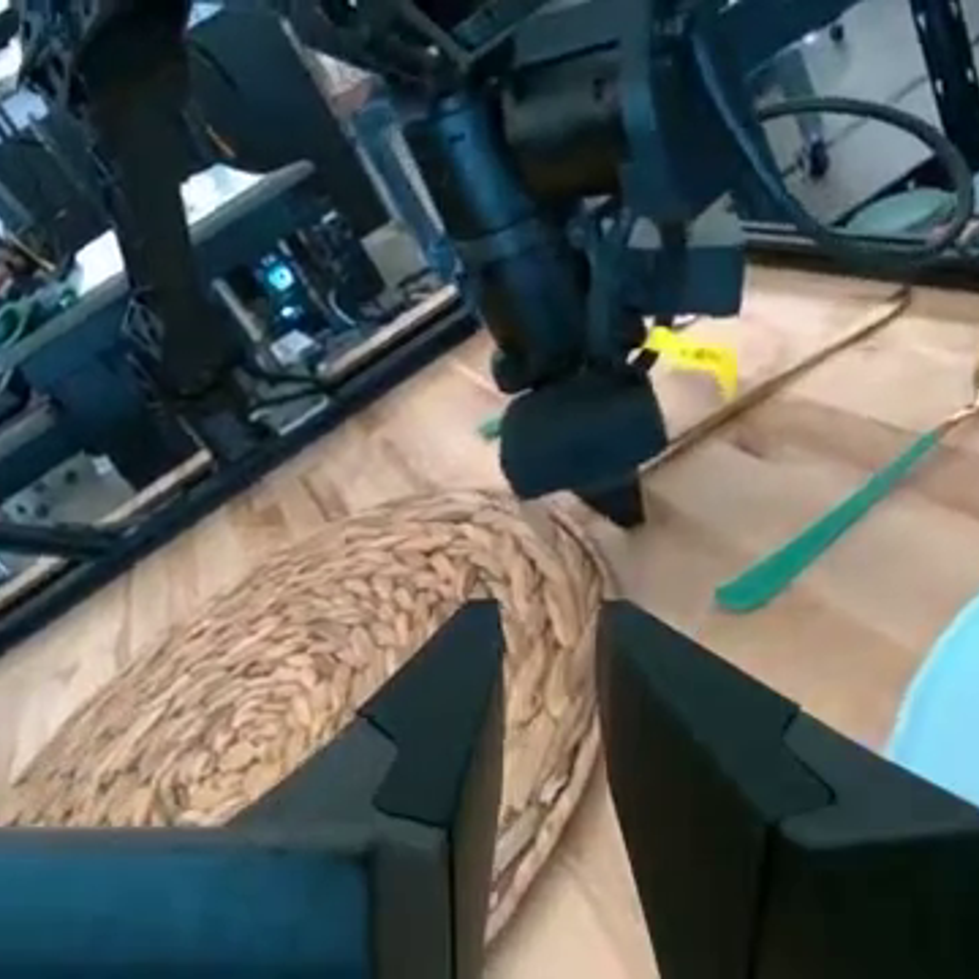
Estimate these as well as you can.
**Question:** What's the straight-line gap from fingertip to the gold-bowled spoon at (887, 463) (cm)?
**Answer:** The straight-line distance between the gripper tips and the gold-bowled spoon at (887, 463) is 30.4 cm.

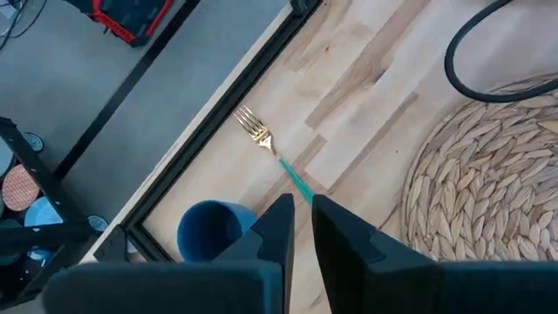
**Question:** What's the straight-line gap from fingertip to the green-handled fork at (271, 148) (cm)?
**Answer:** The straight-line distance between the gripper tips and the green-handled fork at (271, 148) is 30.0 cm.

